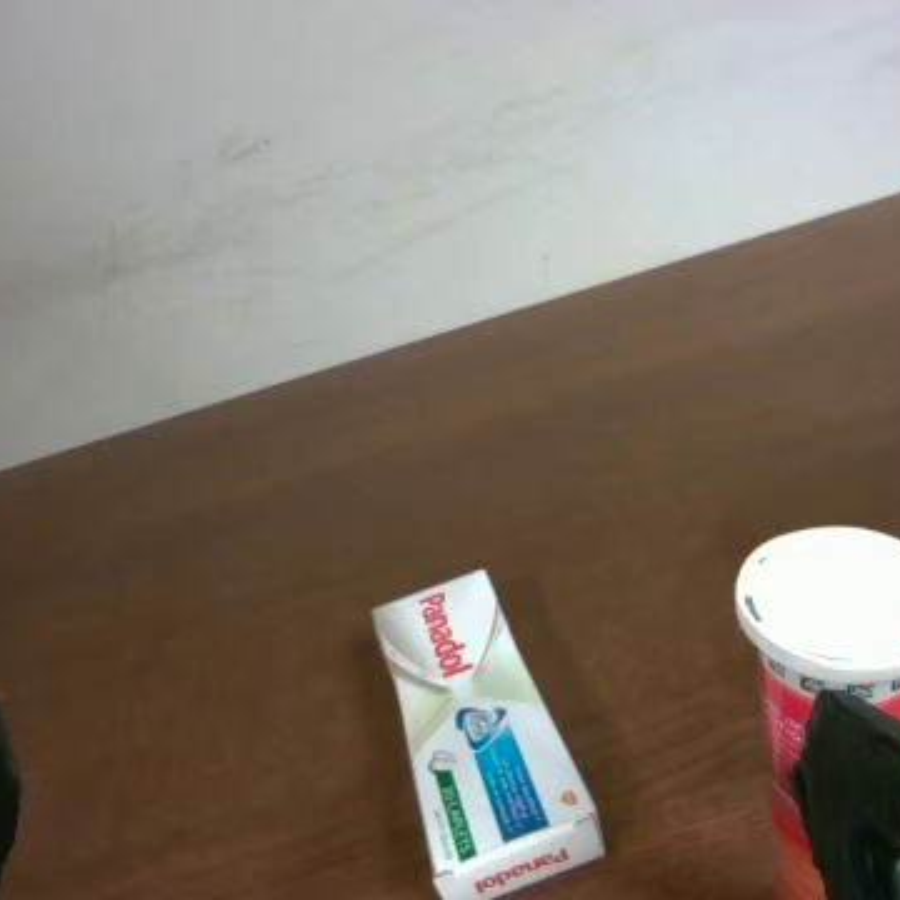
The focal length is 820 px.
end effector aim correction toward the white Panadol box @ x=503, y=798 - Right 3cm, down 13cm.
lateral gap from the gripper to the white cap @ x=843, y=591 - Right 8cm.
